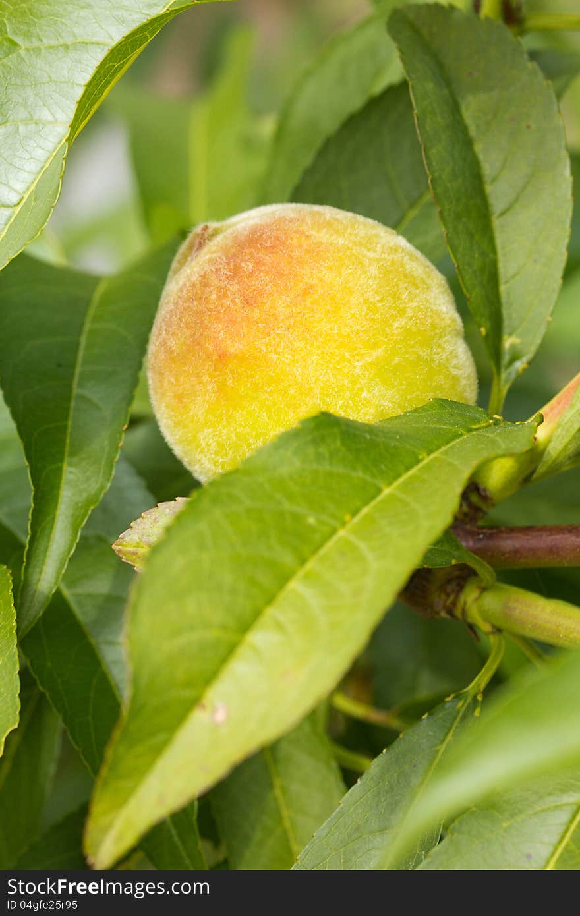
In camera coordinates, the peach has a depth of 23.9 centimeters.
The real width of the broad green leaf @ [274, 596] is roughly 3.2 centimeters.
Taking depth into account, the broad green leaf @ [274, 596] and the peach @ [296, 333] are 6.1 centimeters apart.
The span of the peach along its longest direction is 5.7 centimeters.
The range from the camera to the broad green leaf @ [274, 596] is 19.4 centimeters.
